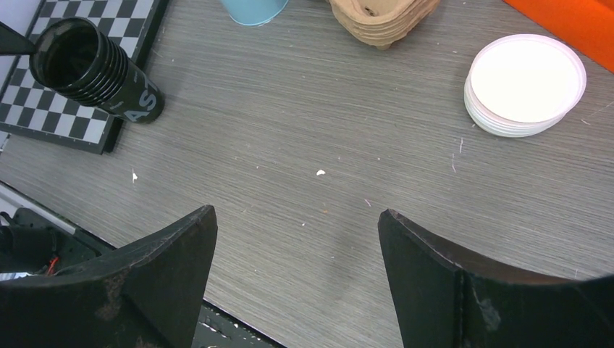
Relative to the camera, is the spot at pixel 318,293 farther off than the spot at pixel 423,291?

yep

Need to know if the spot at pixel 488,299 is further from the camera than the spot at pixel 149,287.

nope

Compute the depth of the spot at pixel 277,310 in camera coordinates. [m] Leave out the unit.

0.345

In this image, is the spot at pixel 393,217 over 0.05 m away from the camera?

yep

